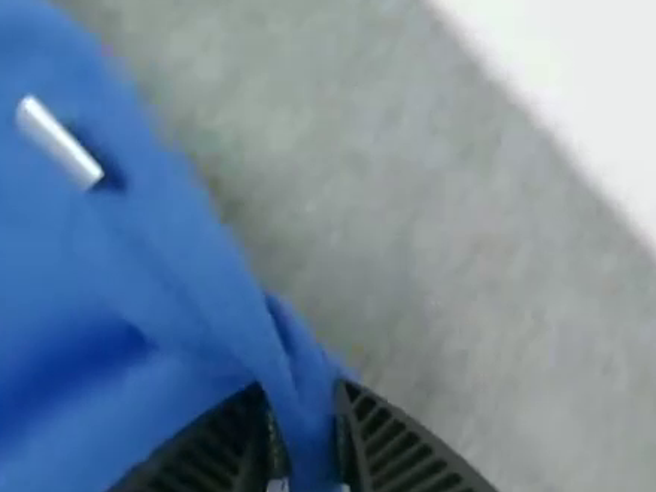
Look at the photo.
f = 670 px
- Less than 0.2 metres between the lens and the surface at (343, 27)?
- no
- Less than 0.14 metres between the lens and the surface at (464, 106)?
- no
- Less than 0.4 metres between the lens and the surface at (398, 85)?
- yes
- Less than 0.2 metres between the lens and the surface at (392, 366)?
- no
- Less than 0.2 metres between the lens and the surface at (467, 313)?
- no
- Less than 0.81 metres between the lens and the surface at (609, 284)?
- yes
